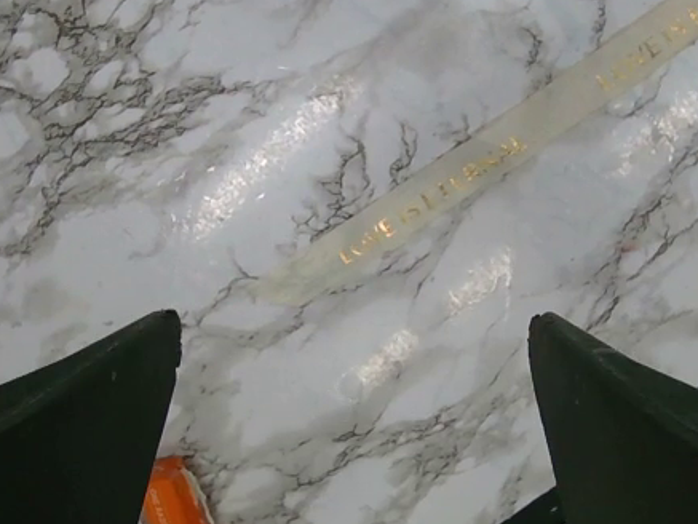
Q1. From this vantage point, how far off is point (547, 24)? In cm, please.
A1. 30.3 centimetres

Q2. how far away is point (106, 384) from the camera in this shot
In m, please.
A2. 0.113 metres

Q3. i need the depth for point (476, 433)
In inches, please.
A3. 14.1 inches

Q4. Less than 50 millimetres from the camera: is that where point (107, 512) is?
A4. no

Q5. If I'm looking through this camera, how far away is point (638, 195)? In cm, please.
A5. 31.8 centimetres

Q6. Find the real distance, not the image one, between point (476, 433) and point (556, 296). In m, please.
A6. 0.092 metres

